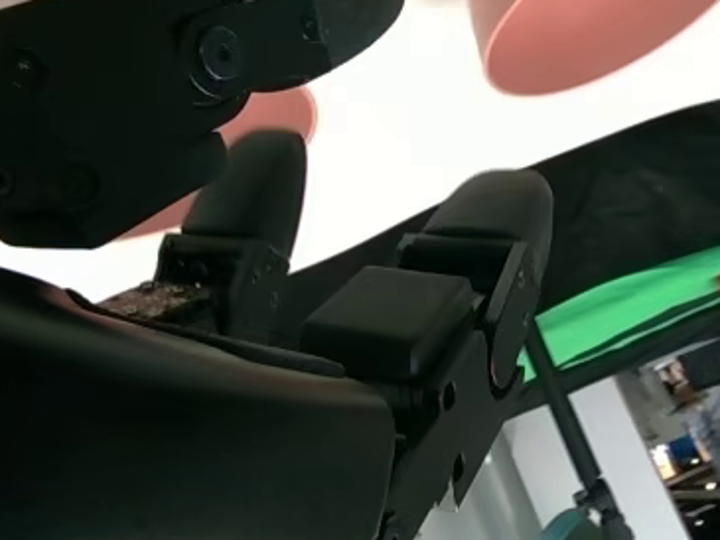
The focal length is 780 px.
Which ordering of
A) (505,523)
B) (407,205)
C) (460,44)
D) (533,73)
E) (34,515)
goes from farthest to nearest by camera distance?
(505,523), (407,205), (460,44), (533,73), (34,515)

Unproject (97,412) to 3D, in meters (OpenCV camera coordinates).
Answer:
(-0.020, 0.011, 0.064)

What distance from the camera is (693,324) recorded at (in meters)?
1.019

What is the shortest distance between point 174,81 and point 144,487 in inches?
1.92

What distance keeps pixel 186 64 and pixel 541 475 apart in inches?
80.25

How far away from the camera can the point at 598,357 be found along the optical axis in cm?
107.8

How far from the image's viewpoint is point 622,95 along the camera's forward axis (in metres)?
0.564

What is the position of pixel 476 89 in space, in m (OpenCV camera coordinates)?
(0.071, -0.110, 0.463)

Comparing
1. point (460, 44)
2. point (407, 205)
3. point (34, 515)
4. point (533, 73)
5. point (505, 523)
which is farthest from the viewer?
point (505, 523)

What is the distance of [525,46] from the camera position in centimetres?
34.3

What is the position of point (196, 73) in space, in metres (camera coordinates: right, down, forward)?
(-0.020, -0.024, 0.095)

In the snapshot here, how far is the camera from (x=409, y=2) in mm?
352

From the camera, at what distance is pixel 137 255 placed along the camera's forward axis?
0.499 metres

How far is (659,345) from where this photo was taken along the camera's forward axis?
3.599 feet

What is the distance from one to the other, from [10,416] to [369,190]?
1.640 ft

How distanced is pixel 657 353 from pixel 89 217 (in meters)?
1.149

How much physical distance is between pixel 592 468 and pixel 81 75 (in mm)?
925

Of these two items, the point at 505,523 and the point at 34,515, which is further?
the point at 505,523

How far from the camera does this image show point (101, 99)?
3.40 inches

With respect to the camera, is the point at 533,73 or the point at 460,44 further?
the point at 460,44

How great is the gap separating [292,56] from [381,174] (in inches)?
16.84

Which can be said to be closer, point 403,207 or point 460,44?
point 460,44

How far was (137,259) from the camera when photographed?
50.6cm
